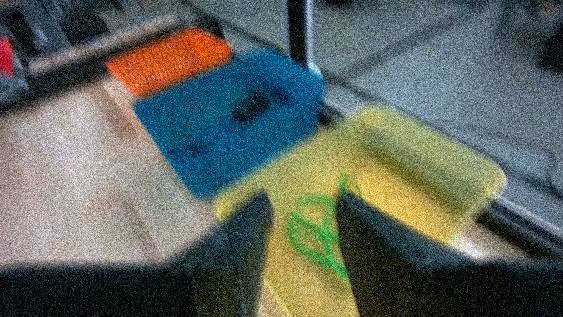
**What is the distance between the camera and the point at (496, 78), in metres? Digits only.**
1.84

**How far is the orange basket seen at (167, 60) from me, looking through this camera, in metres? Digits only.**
0.46

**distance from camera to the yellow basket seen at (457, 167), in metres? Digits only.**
0.23

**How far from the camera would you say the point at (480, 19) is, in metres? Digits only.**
2.48

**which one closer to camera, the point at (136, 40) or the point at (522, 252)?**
point at (522, 252)

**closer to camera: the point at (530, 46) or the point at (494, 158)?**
point at (494, 158)

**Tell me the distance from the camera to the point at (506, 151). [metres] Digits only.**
1.40

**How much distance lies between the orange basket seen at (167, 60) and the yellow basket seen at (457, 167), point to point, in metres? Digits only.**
0.43

